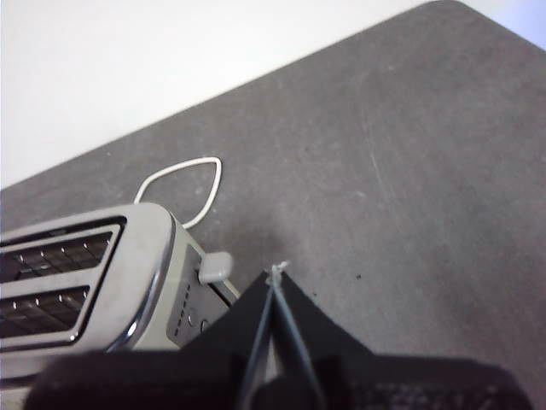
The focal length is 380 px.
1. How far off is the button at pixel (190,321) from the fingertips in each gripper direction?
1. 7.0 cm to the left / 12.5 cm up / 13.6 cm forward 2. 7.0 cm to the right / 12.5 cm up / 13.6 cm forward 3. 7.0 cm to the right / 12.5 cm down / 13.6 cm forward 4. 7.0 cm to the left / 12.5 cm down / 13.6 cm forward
4
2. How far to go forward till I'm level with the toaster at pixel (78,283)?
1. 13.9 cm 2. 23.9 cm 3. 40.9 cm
1
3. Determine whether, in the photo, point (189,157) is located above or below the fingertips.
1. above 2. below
1
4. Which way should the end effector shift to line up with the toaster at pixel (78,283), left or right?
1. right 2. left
2
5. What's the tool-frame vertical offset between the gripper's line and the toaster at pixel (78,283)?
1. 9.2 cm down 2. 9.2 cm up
1
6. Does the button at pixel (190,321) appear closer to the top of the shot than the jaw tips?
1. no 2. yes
1
